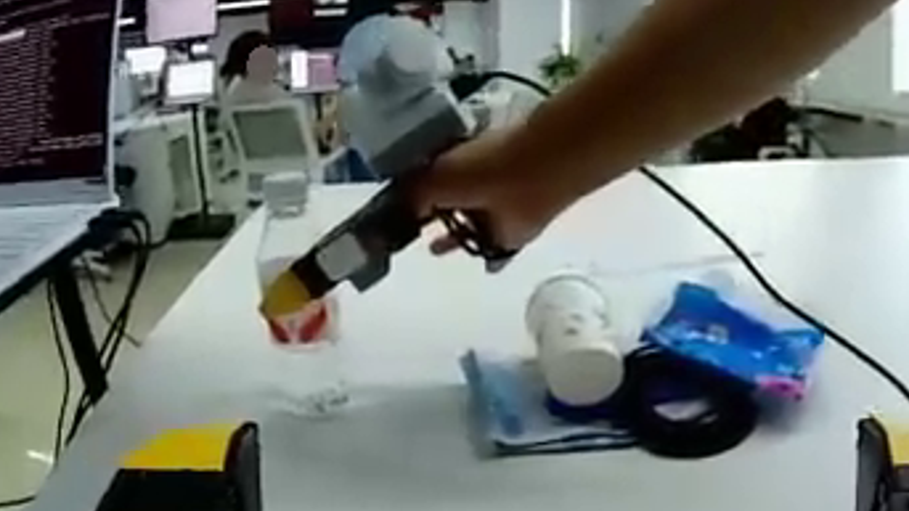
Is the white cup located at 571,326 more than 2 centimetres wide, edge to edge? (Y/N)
Y
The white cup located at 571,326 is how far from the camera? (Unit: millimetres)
Its depth is about 376 millimetres.
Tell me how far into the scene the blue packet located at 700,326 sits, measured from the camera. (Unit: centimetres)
The depth is 42.4 centimetres.
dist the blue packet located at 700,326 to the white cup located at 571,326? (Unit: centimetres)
roughly 11.7 centimetres
